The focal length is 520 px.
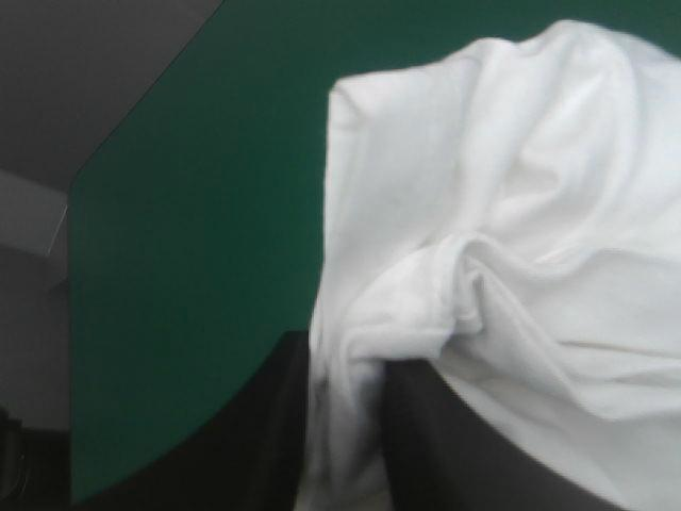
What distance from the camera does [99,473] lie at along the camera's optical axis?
363 mm

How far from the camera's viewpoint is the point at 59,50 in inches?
33.17

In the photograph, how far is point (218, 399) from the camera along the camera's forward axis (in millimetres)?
315

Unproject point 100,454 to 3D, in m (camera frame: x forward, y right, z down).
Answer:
(0.368, -0.166, 0.155)

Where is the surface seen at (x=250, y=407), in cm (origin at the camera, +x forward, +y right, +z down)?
(8.5, -1.4, 2.8)

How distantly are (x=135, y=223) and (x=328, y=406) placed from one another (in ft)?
1.24

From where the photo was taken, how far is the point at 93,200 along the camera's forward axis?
0.51m

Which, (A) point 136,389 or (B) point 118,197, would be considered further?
(B) point 118,197

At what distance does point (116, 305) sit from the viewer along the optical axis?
1.378 ft

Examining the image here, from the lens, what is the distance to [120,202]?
0.47m

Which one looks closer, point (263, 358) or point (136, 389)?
point (263, 358)

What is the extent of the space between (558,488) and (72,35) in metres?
0.93

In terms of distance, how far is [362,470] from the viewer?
0.11 meters

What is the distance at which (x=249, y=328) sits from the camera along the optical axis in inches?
12.55

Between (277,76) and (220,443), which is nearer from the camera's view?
(220,443)

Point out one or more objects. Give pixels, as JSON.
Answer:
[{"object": "cover", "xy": [415, 160]}, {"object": "T-shirt", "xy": [511, 213]}]

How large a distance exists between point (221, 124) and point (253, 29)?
8.6 cm

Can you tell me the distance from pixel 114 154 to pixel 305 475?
472 millimetres
